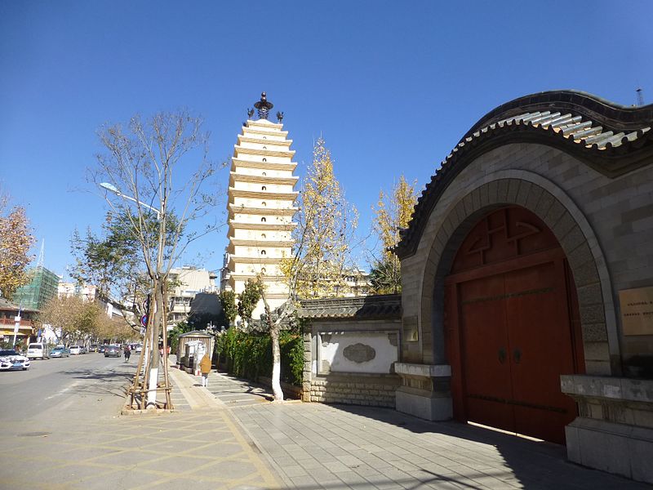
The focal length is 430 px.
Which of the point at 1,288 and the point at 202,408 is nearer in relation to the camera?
the point at 202,408

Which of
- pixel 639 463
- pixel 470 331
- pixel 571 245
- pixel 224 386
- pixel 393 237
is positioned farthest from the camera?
pixel 393 237

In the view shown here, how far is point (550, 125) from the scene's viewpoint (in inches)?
272

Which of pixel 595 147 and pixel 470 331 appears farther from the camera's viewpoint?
pixel 470 331

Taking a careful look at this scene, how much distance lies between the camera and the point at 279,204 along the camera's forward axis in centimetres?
4522

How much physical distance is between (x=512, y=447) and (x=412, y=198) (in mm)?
16065

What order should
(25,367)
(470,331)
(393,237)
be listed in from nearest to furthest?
(470,331), (393,237), (25,367)

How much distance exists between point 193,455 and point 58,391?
12512 millimetres

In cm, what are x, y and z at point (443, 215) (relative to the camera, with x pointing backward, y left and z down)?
(-979, -266, -68)

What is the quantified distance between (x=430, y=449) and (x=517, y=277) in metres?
3.50

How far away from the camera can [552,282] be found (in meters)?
7.35

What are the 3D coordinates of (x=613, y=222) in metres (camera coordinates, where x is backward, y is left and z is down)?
(-5.97, -3.97, -0.31)

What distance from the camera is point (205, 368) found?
701 inches

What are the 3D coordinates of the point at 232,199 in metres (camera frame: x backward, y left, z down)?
(-45.44, 9.93, -4.77)

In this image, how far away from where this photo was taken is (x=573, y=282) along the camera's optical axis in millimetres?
6914

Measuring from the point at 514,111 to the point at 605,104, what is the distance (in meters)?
1.95

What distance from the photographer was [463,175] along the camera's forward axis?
9.29 m

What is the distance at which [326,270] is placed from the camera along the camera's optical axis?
23250mm

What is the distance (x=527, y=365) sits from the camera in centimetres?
770

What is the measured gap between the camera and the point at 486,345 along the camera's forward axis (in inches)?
346

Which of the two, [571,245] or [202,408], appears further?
[202,408]

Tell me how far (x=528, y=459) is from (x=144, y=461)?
226 inches

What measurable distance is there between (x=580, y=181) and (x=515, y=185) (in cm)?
131
